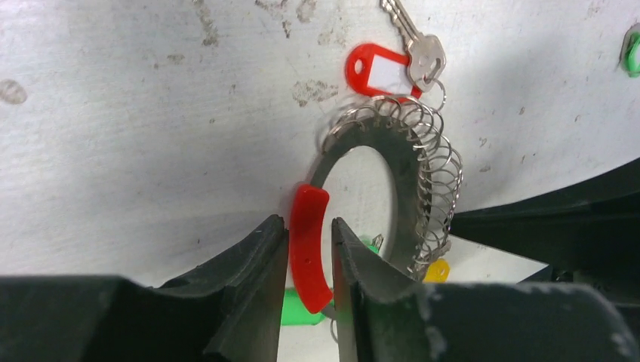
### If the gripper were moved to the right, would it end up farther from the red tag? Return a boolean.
False

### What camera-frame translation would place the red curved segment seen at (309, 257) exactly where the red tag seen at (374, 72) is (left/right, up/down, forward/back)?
31 mm right / 90 mm up / 19 mm back

